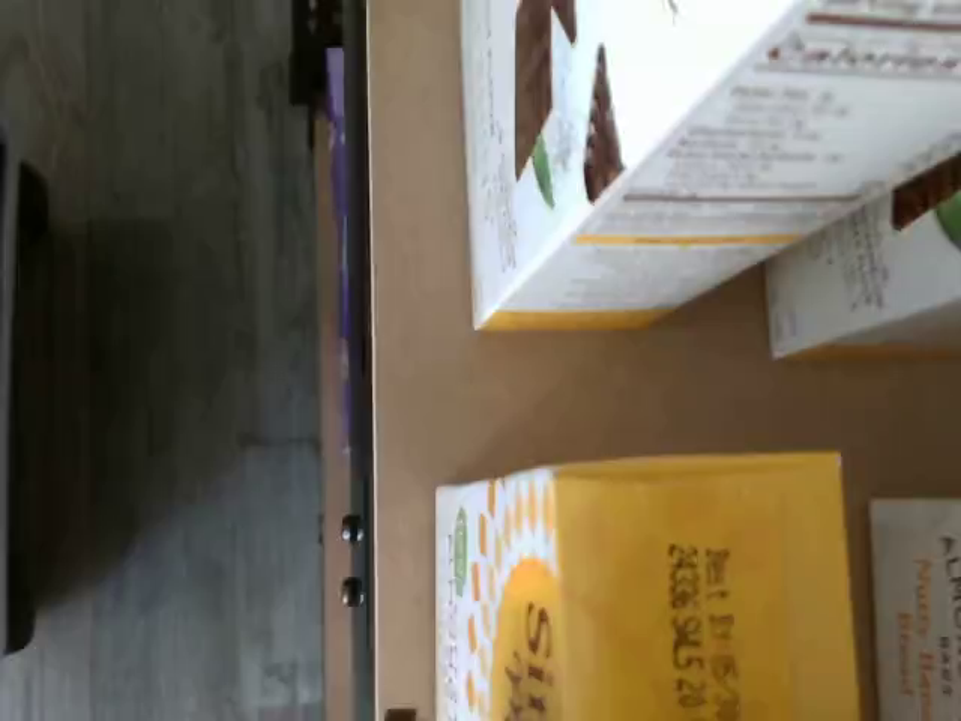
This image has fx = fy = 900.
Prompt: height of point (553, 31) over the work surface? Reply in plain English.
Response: Relative to the work surface, the height of point (553, 31) is 10.4 cm.

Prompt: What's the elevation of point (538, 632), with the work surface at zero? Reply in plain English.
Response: Relative to the work surface, the height of point (538, 632) is 12.1 cm.

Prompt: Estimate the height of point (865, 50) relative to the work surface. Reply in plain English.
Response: Measured up from the work surface, point (865, 50) is at 16.7 cm.

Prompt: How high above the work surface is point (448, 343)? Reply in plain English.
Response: Point (448, 343) is 0.0 cm above the work surface.

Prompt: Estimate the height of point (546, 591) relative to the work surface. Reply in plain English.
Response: Relative to the work surface, the height of point (546, 591) is 12.7 cm.

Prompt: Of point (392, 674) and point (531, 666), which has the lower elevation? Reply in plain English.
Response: The one that's lower is point (392, 674).

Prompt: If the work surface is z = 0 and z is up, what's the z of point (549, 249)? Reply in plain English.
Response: Point (549, 249) is 8.5 cm above the work surface.

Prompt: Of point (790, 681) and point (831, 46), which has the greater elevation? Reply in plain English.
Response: The one that's higher is point (831, 46).

